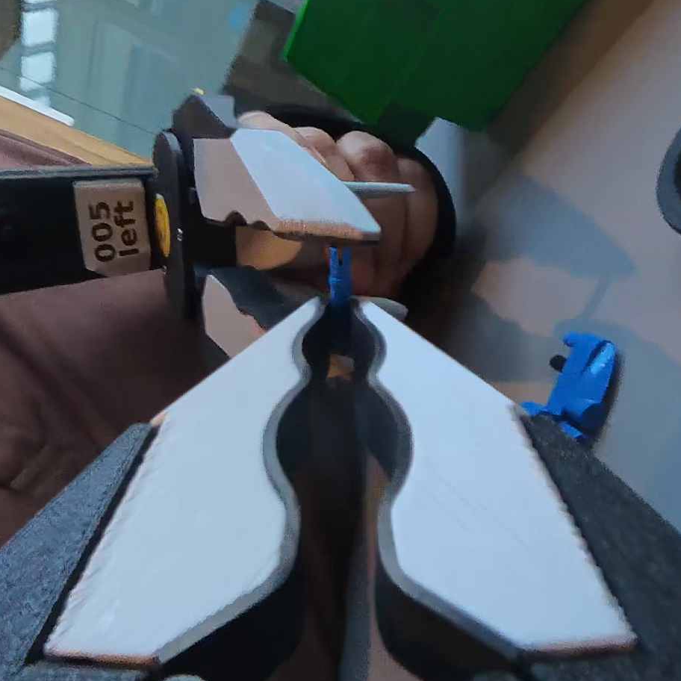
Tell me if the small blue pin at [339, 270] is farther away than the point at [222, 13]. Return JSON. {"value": false}
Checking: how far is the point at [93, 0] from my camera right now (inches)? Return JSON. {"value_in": 154.8}
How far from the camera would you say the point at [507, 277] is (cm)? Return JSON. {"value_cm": 23.3}
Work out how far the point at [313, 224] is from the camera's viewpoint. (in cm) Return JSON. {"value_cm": 13.9}
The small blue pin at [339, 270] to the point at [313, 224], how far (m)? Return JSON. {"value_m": 0.012}
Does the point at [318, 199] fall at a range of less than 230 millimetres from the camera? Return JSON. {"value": true}
